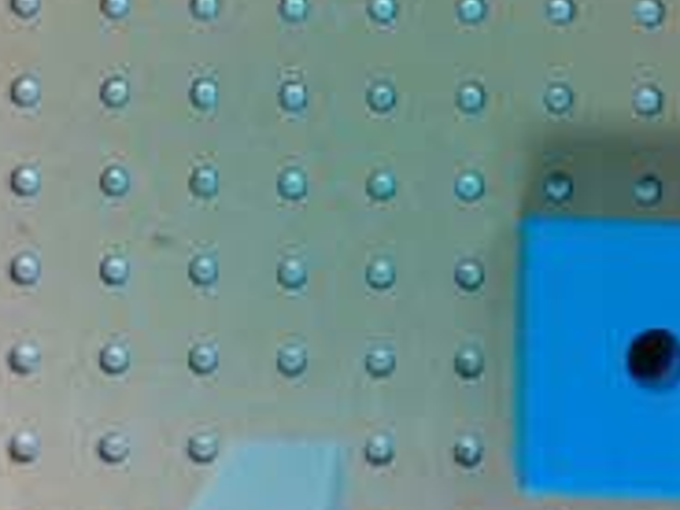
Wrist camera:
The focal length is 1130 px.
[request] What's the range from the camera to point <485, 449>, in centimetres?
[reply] Roughly 32.8 cm.
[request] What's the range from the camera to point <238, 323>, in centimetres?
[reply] Roughly 32.8 cm.
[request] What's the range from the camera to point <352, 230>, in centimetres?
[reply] Roughly 32.4 cm.
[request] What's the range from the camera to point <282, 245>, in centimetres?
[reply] Roughly 32.5 cm.
